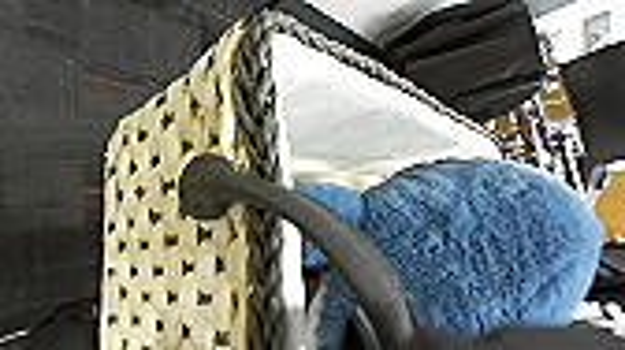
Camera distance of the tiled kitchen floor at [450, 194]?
The camera can't see the tiled kitchen floor from here.
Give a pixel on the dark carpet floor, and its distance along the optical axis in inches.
[57, 113], 33.5 inches
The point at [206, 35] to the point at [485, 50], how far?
44.0 inches.
